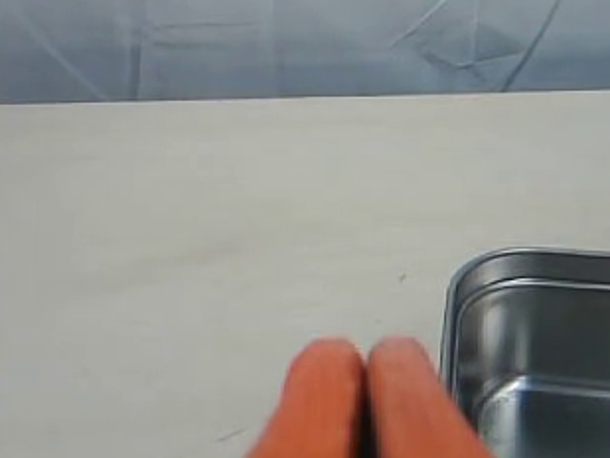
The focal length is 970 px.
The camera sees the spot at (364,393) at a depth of 10.2 centimetres.
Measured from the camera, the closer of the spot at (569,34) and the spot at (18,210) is the spot at (18,210).
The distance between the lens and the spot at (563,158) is 60.8 centimetres.
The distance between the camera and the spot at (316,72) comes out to 75.7 centimetres.
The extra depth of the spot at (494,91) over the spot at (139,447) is 36.4 centimetres.
